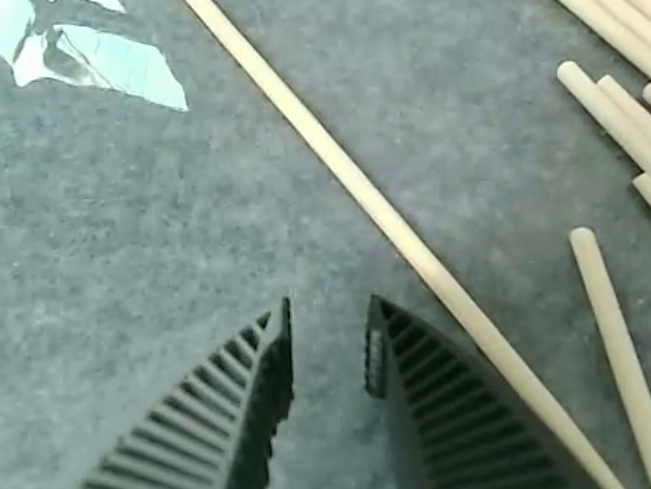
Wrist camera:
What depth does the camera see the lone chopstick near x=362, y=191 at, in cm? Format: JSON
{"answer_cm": 16.7}
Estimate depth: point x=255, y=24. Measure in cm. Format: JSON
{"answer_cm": 18.4}
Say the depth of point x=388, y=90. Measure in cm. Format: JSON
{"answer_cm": 17.6}
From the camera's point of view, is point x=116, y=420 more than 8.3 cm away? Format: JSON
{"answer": true}
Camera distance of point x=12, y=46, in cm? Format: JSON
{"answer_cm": 19.0}
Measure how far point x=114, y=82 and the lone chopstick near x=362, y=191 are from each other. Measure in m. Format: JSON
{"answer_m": 0.077}
